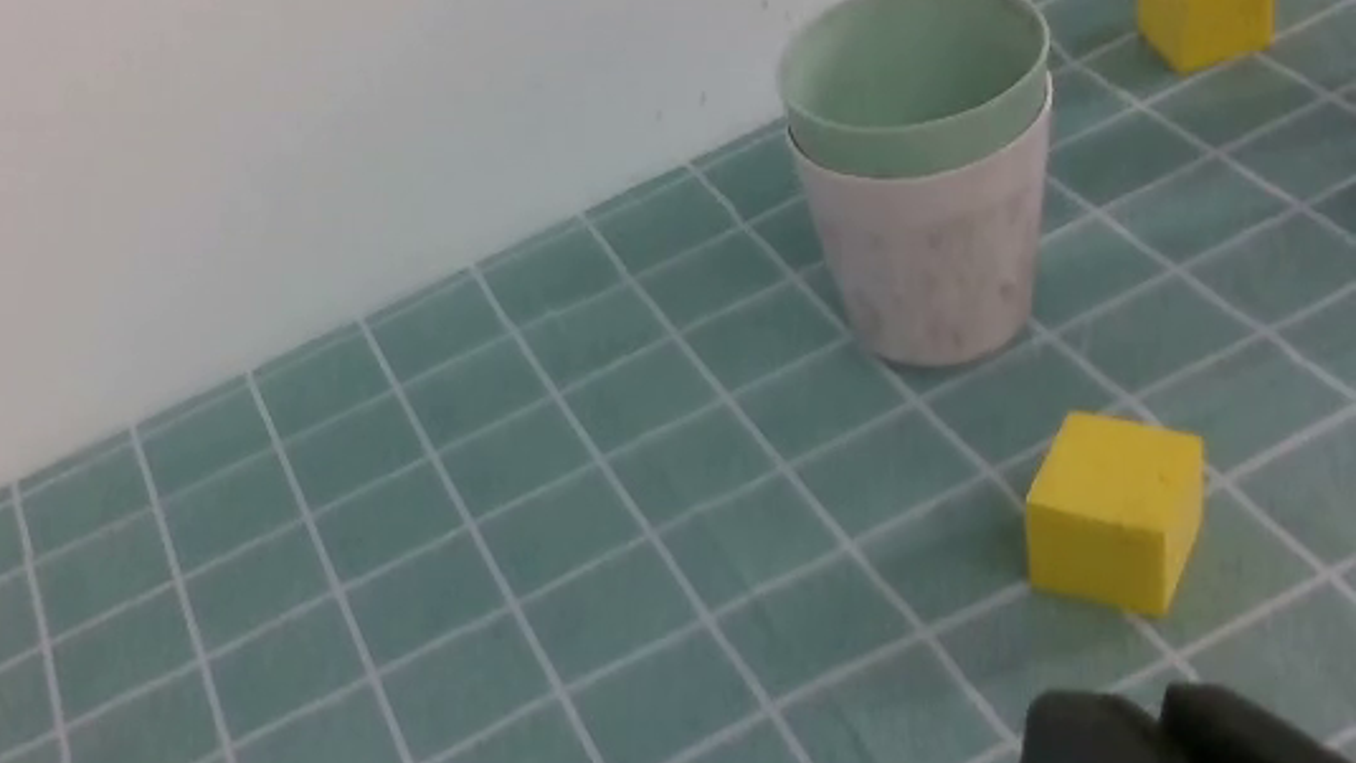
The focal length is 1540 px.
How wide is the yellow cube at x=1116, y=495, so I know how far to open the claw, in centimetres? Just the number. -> 4.8
